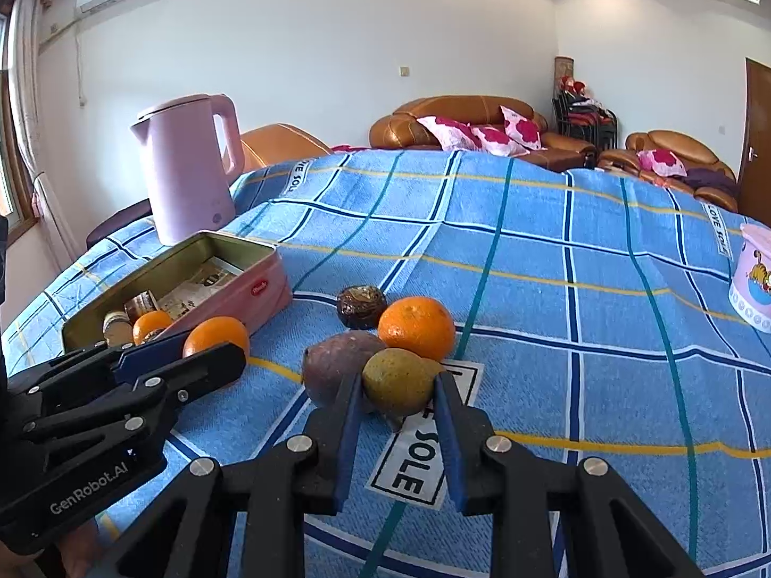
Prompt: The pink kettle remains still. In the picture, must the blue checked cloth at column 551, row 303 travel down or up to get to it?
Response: up

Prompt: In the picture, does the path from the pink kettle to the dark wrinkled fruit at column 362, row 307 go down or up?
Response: down

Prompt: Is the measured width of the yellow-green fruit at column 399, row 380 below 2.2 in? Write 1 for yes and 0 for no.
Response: 1

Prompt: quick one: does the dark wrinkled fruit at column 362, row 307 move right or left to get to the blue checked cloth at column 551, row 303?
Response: right

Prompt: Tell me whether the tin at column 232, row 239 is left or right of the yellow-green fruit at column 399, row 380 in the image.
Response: left

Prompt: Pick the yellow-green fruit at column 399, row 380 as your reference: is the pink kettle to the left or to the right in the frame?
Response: left

